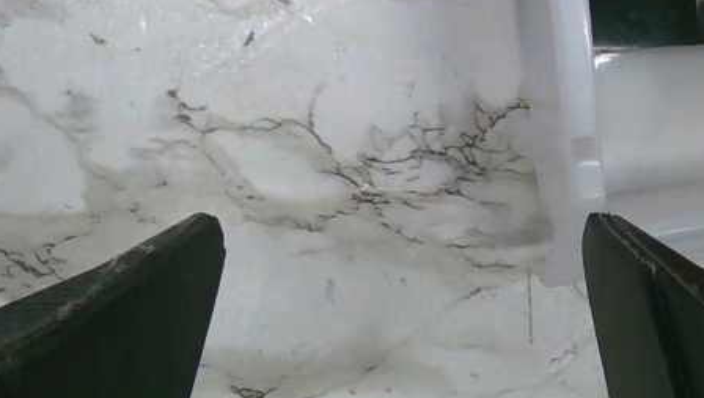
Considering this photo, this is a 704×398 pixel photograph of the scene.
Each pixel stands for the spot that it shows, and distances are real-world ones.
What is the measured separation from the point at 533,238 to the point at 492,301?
0.102 ft

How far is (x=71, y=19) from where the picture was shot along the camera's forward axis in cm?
26.3

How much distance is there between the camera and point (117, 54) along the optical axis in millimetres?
266

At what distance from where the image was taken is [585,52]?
7.44 inches

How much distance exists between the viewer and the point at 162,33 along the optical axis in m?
0.264

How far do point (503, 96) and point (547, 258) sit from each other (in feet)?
0.224

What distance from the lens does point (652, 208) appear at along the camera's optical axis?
25.1cm

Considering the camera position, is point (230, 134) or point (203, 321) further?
point (230, 134)

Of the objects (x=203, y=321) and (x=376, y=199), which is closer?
(x=203, y=321)

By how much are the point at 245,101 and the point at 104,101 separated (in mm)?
52

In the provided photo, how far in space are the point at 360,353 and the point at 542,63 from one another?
139mm

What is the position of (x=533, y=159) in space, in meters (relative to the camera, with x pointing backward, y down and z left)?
(-0.272, -0.016, -0.075)

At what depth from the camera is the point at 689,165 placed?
271 millimetres

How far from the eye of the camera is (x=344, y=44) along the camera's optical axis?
0.265m

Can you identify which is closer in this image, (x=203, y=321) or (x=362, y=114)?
(x=203, y=321)

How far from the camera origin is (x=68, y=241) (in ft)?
0.909

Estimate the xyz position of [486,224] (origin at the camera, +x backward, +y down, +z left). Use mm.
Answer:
(-277, 10, -56)

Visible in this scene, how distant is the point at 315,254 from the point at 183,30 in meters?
0.100

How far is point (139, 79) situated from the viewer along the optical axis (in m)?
0.267

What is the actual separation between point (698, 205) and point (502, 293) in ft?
0.282

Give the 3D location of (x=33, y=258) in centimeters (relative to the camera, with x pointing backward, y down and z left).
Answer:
(-27.8, 2.2, 12.0)
